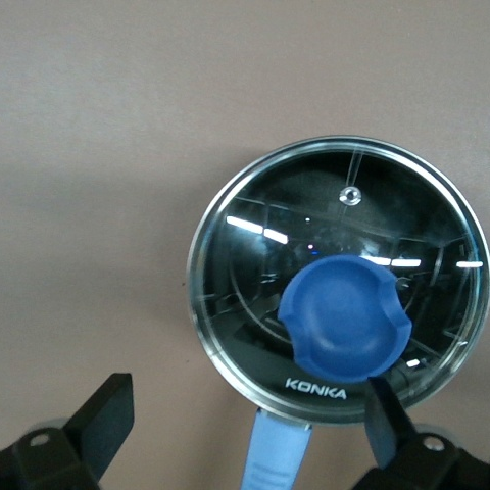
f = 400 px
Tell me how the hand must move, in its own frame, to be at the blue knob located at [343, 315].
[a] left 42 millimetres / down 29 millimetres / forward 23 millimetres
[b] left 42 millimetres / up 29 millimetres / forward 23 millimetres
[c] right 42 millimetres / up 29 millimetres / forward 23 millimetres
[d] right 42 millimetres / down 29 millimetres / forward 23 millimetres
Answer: c
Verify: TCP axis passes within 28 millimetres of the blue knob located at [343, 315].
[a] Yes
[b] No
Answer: b
